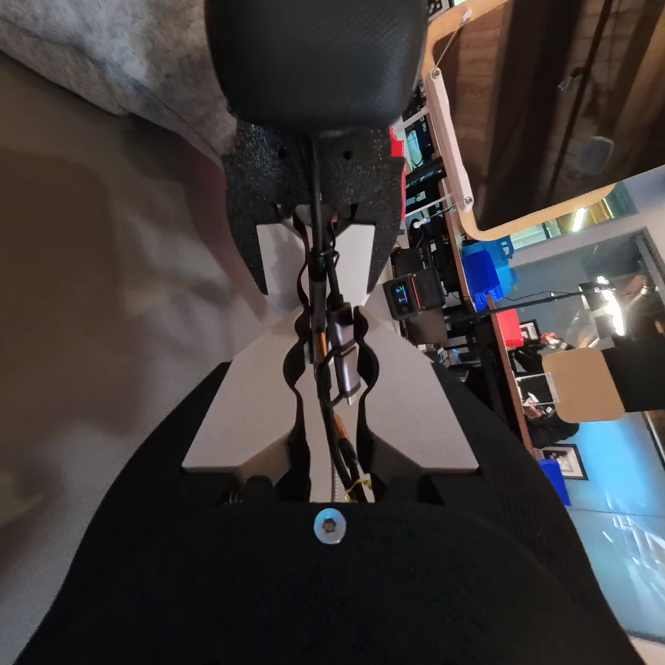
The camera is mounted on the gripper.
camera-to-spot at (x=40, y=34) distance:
136 mm
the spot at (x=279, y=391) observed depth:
84 mm
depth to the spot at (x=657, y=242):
2912 mm
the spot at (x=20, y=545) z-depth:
102 mm
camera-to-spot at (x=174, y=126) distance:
188 mm
